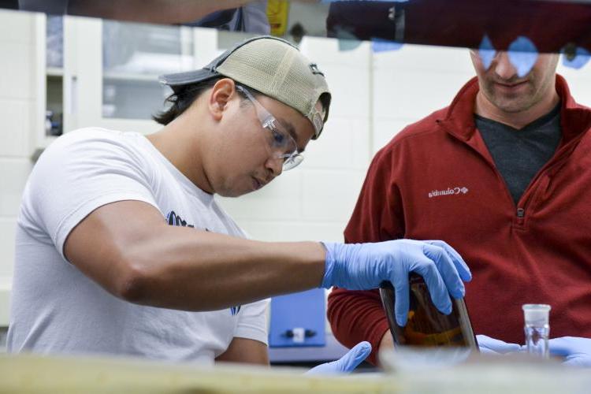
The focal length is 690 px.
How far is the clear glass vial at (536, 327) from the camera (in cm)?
85.7
